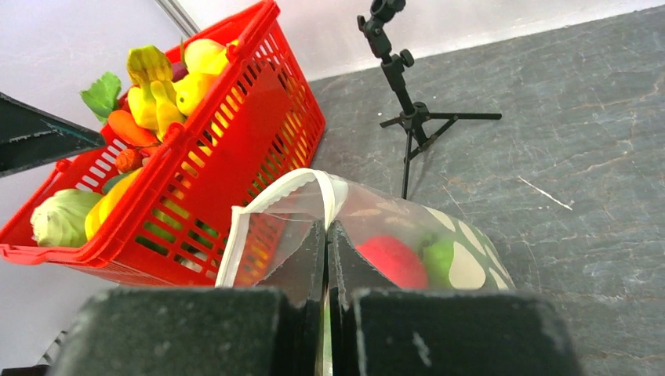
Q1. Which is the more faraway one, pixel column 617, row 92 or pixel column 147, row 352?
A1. pixel column 617, row 92

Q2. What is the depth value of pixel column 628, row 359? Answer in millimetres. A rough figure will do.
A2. 262mm

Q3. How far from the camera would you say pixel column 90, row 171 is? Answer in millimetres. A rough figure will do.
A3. 558mm

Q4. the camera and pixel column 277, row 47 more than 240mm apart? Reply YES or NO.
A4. YES

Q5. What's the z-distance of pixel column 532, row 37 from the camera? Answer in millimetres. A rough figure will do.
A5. 533mm

